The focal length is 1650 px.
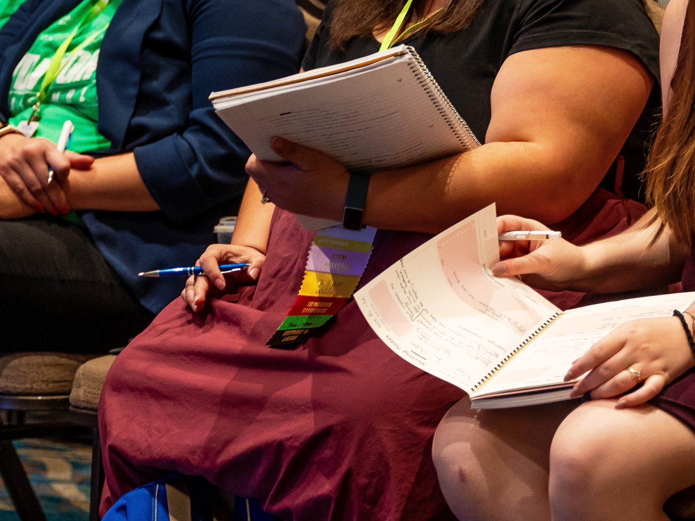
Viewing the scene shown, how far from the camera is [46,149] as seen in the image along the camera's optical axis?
8.82 ft

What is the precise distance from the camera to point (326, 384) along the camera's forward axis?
6.77ft

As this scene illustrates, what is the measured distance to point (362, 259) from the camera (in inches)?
85.9

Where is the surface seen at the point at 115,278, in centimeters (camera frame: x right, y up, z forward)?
(-37, -3, 267)

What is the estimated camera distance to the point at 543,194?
2126 mm

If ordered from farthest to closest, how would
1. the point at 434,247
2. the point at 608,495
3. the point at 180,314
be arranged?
the point at 180,314, the point at 434,247, the point at 608,495

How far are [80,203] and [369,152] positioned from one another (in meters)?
0.79

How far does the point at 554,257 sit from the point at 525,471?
1.09 ft

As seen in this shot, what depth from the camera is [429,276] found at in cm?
198

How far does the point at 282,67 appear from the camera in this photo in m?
2.73

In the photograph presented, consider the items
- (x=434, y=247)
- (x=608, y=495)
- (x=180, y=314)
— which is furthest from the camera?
(x=180, y=314)

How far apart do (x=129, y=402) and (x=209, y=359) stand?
0.12 metres

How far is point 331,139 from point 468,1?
0.40 metres

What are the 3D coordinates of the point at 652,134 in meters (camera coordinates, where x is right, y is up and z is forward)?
(0.43, 0.18, 2.27)

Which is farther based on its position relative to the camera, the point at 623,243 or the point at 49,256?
the point at 49,256

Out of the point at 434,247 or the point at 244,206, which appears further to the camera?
the point at 244,206

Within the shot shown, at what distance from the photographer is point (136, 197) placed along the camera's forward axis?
268cm

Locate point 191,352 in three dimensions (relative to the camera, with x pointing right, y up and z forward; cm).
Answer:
(-21, -12, 226)

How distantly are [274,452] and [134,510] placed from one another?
0.23m

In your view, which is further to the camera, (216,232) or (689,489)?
(216,232)

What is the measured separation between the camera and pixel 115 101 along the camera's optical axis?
2771mm

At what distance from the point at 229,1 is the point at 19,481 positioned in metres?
1.16

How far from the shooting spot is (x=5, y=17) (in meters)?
3.31
